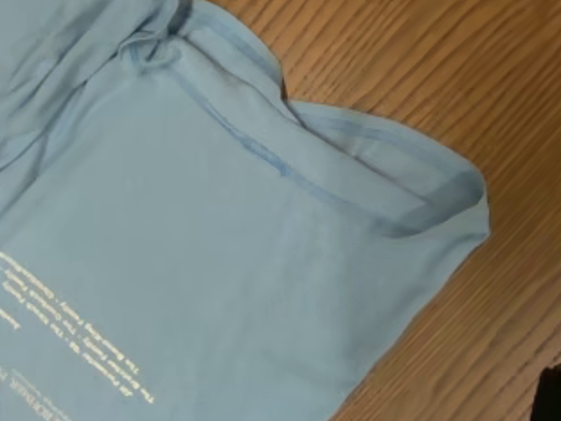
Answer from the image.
**Question:** Compute the depth of pixel (169, 2) in camera coordinates. [centimetres] A rough figure will do.
**Answer:** Measured from the camera, pixel (169, 2) is 38 centimetres away.

**Question:** camera to pixel (238, 364) distance pls
[centimetres] A rough figure will do.
**Answer:** Looking through the camera, pixel (238, 364) is about 40 centimetres away.

**Question:** distance pixel (536, 373) and pixel (182, 62)
[centimetres] A rough figure will do.
**Answer:** The Euclidean distance from pixel (536, 373) to pixel (182, 62) measures 30 centimetres.

**Question:** What is the distance between the camera and pixel (182, 62)? [centimetres] A rough figure will do.
**Answer:** In this image, the depth of pixel (182, 62) is roughly 39 centimetres.

